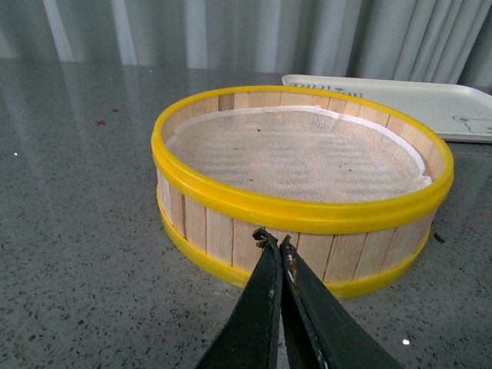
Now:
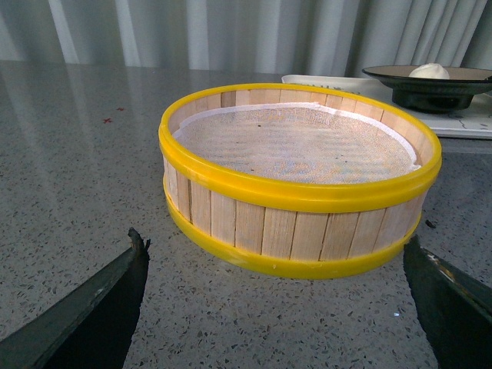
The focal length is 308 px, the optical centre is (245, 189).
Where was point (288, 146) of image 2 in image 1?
[289, 153]
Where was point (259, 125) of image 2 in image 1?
[258, 130]
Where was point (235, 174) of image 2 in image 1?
[232, 190]
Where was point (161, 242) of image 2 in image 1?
[153, 258]
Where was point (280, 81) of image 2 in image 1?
[280, 83]
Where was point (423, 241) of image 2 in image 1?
[432, 256]
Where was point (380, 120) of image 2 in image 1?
[386, 125]
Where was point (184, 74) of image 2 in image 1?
[181, 74]
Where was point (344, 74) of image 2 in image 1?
[346, 73]
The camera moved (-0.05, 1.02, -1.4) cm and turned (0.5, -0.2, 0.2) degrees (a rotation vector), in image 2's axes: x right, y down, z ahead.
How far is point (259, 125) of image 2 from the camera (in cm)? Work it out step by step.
Same point in image 1: (258, 130)
Lens distortion: small
Without the rotation = (258, 130) rotated by (-0.5, 0.2, -0.2) degrees = (259, 133)
Shift in y = 133 - 125 = 8 px, too small to triangulate
Depth by eye ~ 33.3 cm
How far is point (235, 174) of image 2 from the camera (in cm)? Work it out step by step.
Same point in image 1: (232, 190)
Lens distortion: small
Without the rotation = (232, 190) rotated by (-0.5, 0.2, -0.2) degrees = (233, 193)
Shift in y = 193 - 174 = 19 px
Pixels from centre = 193 - 189 = 4 px
Depth = (focal length * move down - pixels from centre * move ahead) / shift = (308 * 1.02 - 4 * (-1.4)) / 19 = (314.16 - (-5.6)) / 19 = 319.76 / 19 = 16.8 cm
